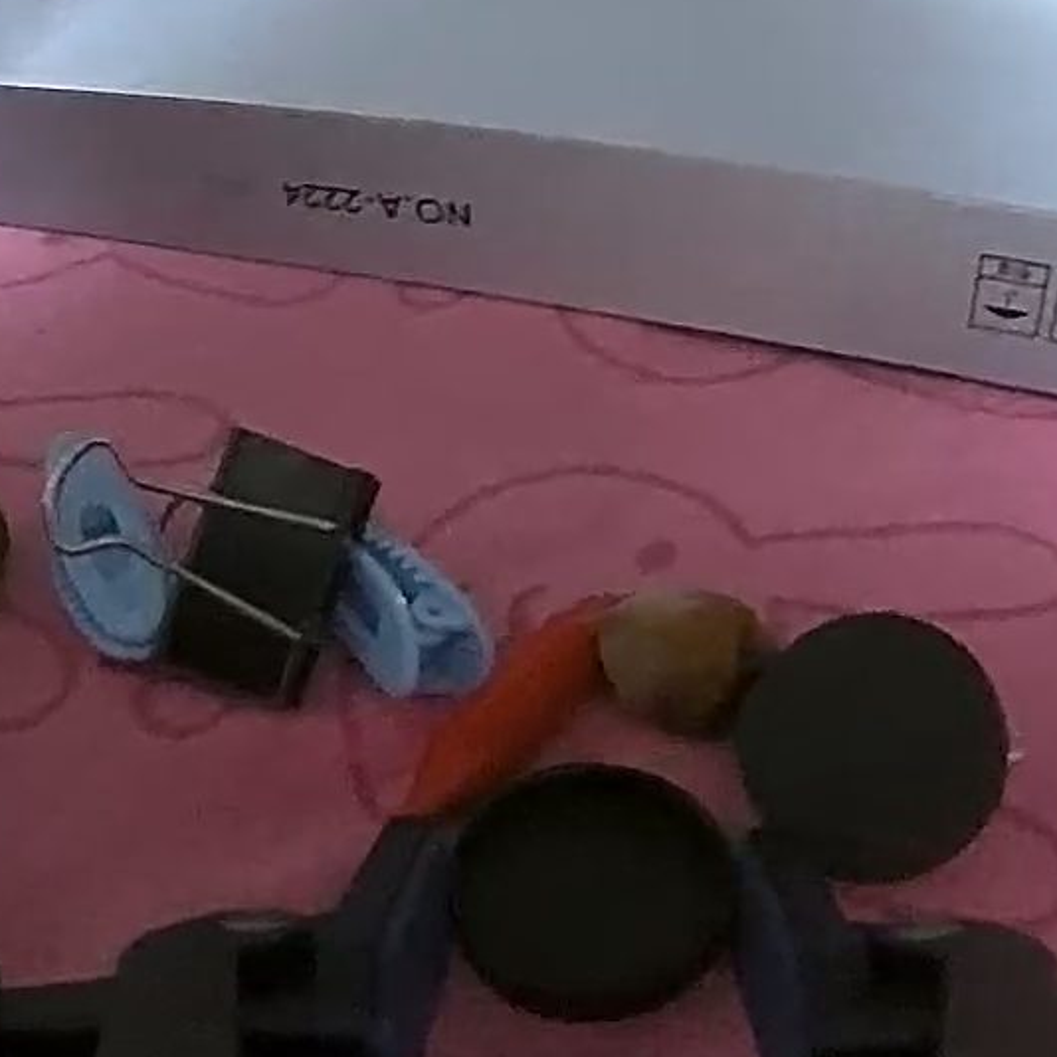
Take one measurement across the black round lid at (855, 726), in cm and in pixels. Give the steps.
Actual span ~ 3.4 cm
Endpoints: (780, 652), (971, 842)
Span in pixels = sqrt((971 - 780)**2 + (842 - 652)**2) = 269 px
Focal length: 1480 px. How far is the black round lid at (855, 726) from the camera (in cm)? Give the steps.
Distance from the camera = focal length * actual span / span in pixels = 1480 * 3.4 / 269 = 18.7 cm
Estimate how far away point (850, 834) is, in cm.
17.3
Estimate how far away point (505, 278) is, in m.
0.27
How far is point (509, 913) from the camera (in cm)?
15.6
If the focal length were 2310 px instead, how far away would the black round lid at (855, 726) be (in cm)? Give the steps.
Distance from the camera = focal length * actual span / span in pixels = 2310 * 3.4 / 269 = 29.2 cm
